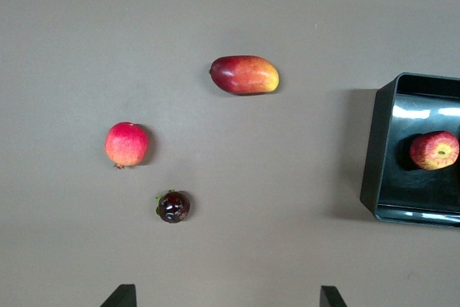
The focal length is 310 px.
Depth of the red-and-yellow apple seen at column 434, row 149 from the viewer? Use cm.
around 53.5 centimetres
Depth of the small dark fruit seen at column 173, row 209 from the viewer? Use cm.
around 58.1 centimetres
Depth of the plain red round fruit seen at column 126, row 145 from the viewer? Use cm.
around 54.7 centimetres
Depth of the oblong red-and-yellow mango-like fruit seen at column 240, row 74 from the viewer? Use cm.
around 53.5 centimetres
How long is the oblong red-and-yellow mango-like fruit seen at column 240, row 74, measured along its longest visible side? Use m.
around 0.119 metres
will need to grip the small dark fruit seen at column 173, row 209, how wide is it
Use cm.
around 5.9 centimetres
